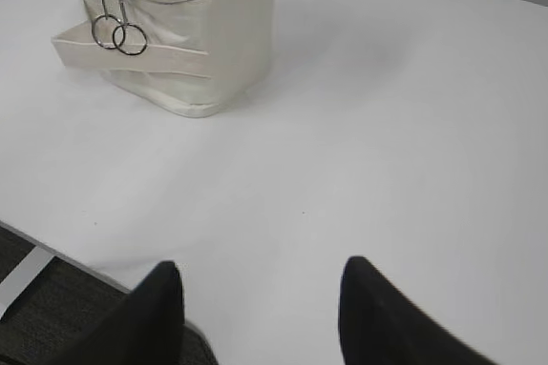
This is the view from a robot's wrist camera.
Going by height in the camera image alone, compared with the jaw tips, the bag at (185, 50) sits higher.
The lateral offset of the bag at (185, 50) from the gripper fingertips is 0.061 m left.
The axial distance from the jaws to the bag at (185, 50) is 0.329 m.
